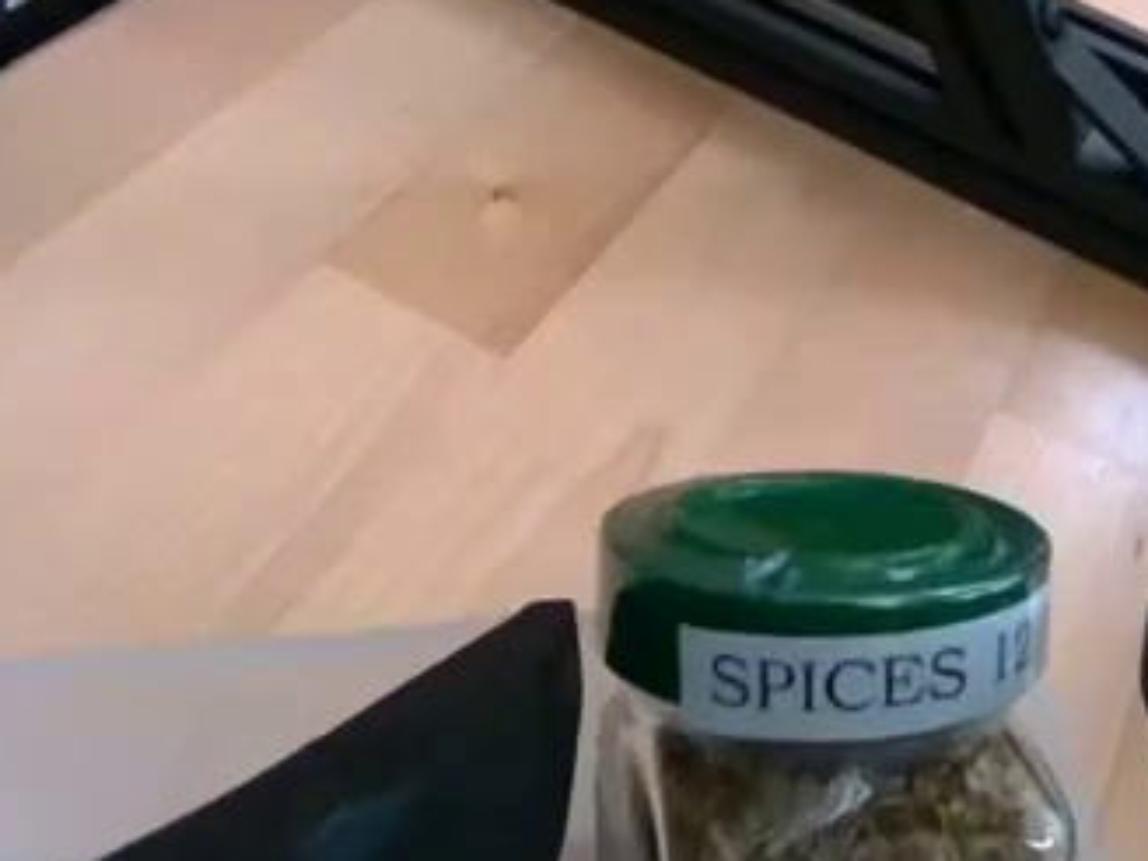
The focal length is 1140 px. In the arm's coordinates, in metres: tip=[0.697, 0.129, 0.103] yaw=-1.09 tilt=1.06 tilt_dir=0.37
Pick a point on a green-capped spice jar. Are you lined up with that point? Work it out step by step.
Green-capped spice jar: at (831, 757)
Where the gripper would land if lowered straight down: (845, 663)
Error right in the image ≈ -0.001 m
Error up in the image ≈ -0.008 m
Image right, in the arm's axes = (cos(yaw), sin(yaw)) = (cos(-1.09), sin(-1.09)) = (0.462, -0.887)
Image up, in the arm's axes = (-sin(yaw), cos(yaw)) = (0.887, 0.462)
Move = error right × image right + error up × image up = -0.001 × (0.462, -0.887) + (-0.008) × (0.887, 0.462) = (-0.008, -0.003) m
Target = tip + move = (0.697, 0.129) + (-0.008, -0.003) = (0.689, 0.126) m
Length of the move = √((-0.008)² + (-0.003)²) = 0.009 m
Lined up (within 0.02 m)? 0.009 < 0.02, so yes
